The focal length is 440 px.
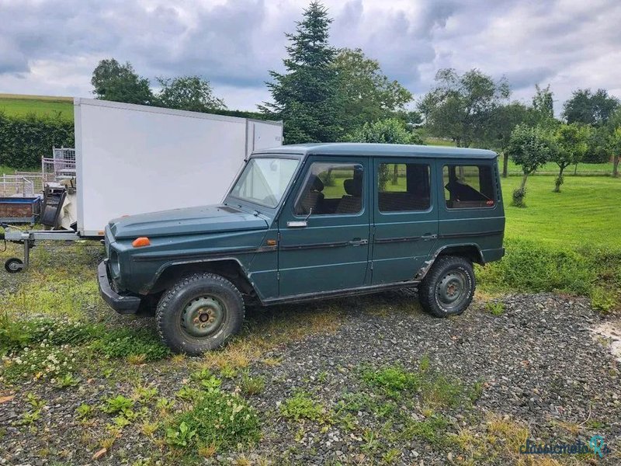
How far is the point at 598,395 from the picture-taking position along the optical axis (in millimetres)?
4141

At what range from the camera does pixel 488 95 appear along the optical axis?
35.6 m

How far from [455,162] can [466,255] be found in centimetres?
131

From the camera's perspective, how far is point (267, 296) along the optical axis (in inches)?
183

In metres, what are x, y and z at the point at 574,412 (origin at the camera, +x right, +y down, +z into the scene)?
(2.33, 1.58, 3.84)

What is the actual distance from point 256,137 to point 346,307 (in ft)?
15.3

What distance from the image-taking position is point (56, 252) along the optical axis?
883 cm

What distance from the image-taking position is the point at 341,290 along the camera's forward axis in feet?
16.5

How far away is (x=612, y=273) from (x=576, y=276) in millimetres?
804

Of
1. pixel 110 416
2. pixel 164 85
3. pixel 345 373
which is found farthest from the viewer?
pixel 164 85

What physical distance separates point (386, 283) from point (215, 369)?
7.50 ft

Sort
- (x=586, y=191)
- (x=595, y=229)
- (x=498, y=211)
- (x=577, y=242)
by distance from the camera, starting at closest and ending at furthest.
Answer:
(x=498, y=211), (x=577, y=242), (x=595, y=229), (x=586, y=191)

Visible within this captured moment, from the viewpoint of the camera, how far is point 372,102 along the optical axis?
41719 millimetres

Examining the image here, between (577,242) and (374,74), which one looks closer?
(577,242)

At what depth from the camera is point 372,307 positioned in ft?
19.6

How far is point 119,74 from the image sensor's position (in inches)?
1898

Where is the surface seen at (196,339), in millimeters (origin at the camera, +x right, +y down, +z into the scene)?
(-1148, 1069, 4402)

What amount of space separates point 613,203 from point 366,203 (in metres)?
18.8

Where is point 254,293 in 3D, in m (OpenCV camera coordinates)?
(-0.59, 0.64, 4.63)

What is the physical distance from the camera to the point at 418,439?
3.32m

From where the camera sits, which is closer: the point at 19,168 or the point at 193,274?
the point at 193,274

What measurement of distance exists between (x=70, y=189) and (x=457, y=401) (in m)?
7.74

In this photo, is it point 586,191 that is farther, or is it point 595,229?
point 586,191
